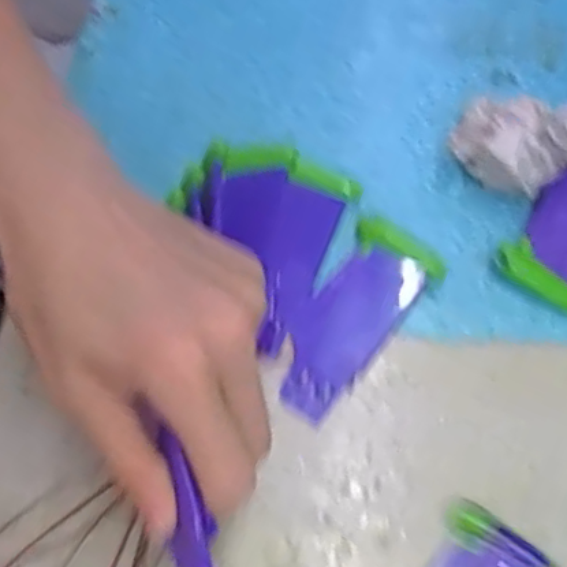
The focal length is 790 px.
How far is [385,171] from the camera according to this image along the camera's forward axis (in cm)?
37.1

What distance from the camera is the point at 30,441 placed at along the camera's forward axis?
0.32 metres

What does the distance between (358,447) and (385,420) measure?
0.62 inches

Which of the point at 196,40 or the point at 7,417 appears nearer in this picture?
the point at 7,417

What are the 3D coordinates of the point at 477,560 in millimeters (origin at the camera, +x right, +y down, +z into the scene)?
(74, 106, 298)

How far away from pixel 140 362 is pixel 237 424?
36 mm

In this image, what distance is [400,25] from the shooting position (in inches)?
15.71

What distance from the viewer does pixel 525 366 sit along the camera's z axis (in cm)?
33.1

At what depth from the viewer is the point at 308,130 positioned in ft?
1.25

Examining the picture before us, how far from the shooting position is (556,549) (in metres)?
0.30

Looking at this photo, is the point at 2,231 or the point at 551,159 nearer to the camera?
the point at 2,231

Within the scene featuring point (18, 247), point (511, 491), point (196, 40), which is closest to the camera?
point (18, 247)

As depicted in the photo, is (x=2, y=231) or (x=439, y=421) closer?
(x=2, y=231)

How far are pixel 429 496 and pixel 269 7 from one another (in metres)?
0.25

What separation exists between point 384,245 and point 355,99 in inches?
3.25

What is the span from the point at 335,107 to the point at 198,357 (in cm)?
18.7

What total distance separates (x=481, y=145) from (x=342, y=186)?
62 millimetres

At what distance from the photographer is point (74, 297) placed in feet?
0.80

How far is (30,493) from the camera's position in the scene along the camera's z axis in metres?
0.31

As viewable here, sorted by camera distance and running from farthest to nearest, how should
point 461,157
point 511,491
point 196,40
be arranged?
1. point 196,40
2. point 461,157
3. point 511,491

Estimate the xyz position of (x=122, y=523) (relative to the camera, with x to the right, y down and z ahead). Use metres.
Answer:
(-0.063, 0.094, 0.305)

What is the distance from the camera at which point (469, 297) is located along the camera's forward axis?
347 millimetres

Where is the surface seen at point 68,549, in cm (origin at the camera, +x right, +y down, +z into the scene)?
(-8.3, 10.4, 30.2)
